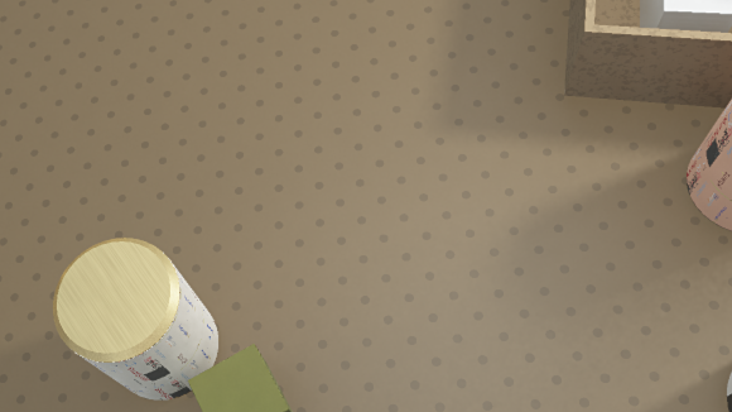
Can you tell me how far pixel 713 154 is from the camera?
518mm

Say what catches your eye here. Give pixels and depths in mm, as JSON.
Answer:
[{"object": "can", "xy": [135, 319], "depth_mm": 430}, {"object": "block", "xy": [242, 402], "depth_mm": 471}]

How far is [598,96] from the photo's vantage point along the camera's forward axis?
23.64 inches

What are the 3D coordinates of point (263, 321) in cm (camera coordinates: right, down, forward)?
(-7.1, 7.9, 54.1)

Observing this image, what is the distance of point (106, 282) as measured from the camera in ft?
1.443

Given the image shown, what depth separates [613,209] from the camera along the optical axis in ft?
1.851

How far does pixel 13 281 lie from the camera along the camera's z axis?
1.844 ft

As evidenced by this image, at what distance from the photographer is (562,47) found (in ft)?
2.043

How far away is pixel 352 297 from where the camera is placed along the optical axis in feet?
1.789

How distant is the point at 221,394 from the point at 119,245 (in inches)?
4.30

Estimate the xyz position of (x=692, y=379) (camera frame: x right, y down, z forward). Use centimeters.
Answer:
(20.2, 10.8, 51.2)

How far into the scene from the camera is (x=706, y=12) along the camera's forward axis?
1.806 ft
